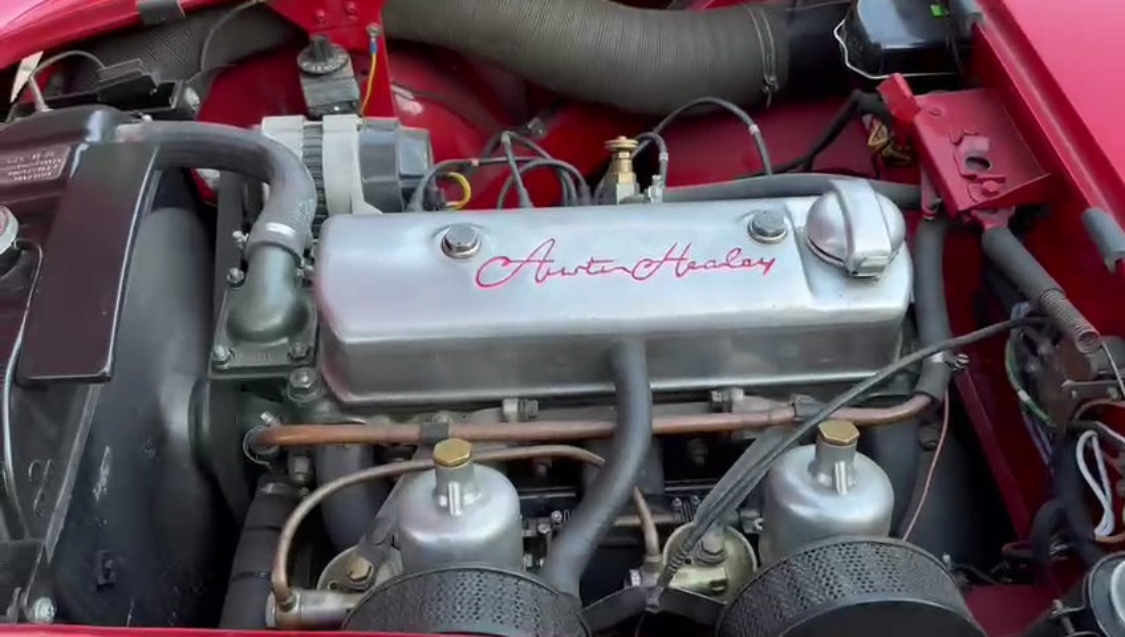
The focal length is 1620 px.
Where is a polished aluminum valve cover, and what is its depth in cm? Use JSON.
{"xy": [596, 299], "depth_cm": 111.8}
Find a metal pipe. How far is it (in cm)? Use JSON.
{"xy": [569, 426], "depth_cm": 110.7}
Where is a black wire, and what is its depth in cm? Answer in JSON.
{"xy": [763, 459], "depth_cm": 105.0}
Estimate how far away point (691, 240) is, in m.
1.151
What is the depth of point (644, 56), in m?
1.514
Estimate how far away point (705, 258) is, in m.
1.139
